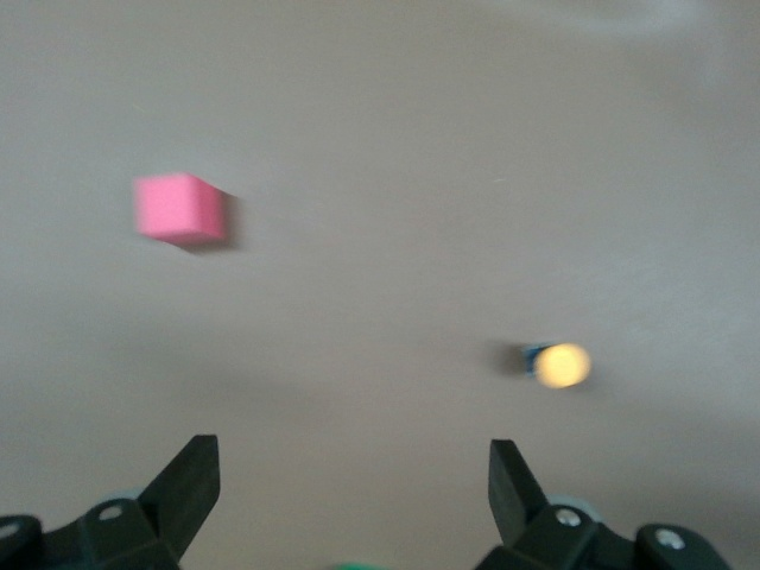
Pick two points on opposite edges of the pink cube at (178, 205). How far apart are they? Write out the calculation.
Real span ≈ 7.4 cm
Endpoints: (177, 173), (181, 243)
Span in pixels = √((181 − 177)² + (243 − 173)²) = 70 px
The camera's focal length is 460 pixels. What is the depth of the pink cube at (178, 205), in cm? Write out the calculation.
Distance = focal length × real span / span in pixels = 460 × 7.4 / 70 = 48.6 cm
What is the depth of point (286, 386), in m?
0.513
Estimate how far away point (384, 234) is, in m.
0.507
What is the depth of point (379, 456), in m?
0.500
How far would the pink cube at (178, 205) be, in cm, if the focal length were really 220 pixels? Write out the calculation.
Distance = focal length × real span / span in pixels = 220 × 7.4 / 70 = 23.3 cm
